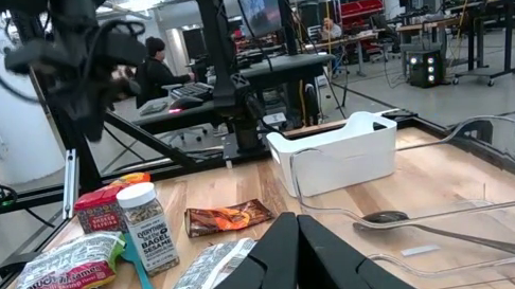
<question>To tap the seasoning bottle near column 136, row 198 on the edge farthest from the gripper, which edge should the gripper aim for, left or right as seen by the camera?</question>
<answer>left</answer>
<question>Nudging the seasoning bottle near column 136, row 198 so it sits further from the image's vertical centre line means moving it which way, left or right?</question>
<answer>left</answer>
